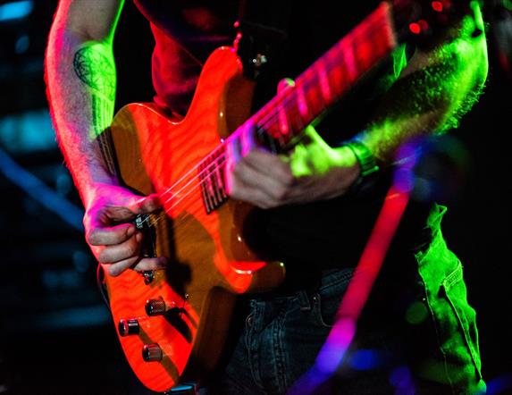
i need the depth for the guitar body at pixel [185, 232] 134.7cm
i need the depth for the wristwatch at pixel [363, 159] 114.9cm
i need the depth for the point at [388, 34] 104.4cm
